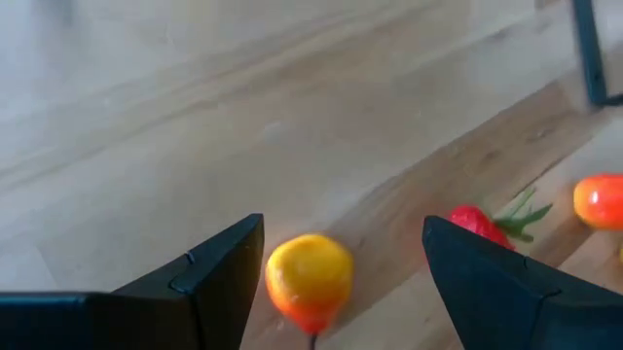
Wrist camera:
How far is the strawberry seen at 468,217 from my fingertips?
2.5 inches.
Looking down from my wrist, is the little yellow-red pear seen at 310,262 off to my left?
Yes.
